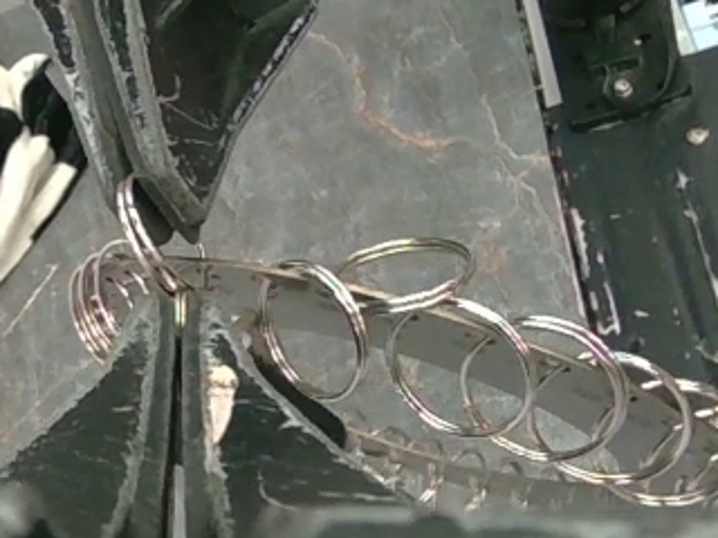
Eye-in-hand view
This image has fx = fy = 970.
Prompt: Ranking the surface at column 66, row 305 and the surface at column 169, row 182 by distance from the camera, which comes out farther?
Response: That would be the surface at column 66, row 305.

Prompt: Calculate the distance from the surface at column 43, row 205 to the surface at column 169, row 182. I need it in centimetres.
Response: Looks like 63.4cm.

Prompt: How far from the camera would you say the surface at column 63, row 131 is? I need it in centimetres.
Response: About 75.9cm.

Prompt: I need the depth offset of the surface at column 43, row 205 relative to the surface at column 108, row 113, please. I need it in centimetres.
Response: It's 59.0cm farther away.

Prompt: depth check: the surface at column 669, row 41 beyond the surface at column 313, row 59?
Response: nope

Prompt: Distance between the surface at column 313, row 59 and the surface at column 669, row 41 please
I need it in centimetres.
Response: About 25.3cm, straight-line.

